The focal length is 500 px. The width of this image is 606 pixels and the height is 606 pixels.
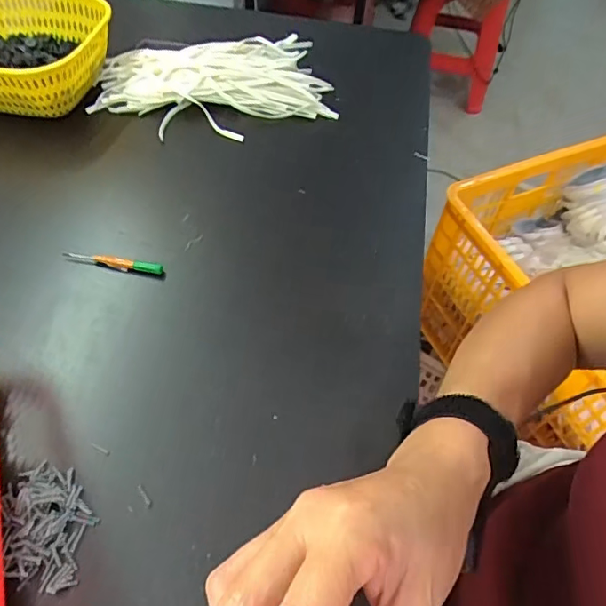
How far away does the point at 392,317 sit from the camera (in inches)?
17.85

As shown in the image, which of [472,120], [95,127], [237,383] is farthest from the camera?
[472,120]

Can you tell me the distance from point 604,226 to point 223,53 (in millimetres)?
684

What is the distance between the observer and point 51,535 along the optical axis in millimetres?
337

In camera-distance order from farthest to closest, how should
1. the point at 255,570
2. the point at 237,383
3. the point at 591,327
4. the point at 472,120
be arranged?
the point at 472,120
the point at 237,383
the point at 591,327
the point at 255,570

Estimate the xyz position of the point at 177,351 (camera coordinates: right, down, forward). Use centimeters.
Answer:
(-11.4, 4.4, 44.8)

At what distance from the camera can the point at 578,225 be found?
883 mm

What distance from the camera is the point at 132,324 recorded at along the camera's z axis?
0.451m

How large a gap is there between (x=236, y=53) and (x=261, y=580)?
0.687 metres

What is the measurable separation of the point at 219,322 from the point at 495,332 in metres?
0.249

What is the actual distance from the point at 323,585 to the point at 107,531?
228 millimetres

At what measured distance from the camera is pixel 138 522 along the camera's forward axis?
0.348 meters

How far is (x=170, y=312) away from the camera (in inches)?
18.33

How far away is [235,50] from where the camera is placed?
69.6cm

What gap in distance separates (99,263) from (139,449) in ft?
0.647

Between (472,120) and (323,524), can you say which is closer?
(323,524)

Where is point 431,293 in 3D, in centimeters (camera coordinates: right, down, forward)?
(23.9, -1.7, 92.2)

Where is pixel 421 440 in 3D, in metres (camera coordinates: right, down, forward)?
(0.064, 0.075, 0.269)

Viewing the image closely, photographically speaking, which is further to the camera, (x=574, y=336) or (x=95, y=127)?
(x=95, y=127)

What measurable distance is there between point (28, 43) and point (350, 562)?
712 millimetres

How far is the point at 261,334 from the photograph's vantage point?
1.546 feet

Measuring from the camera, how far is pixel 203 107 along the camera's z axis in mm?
632

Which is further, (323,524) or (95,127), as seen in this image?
(95,127)
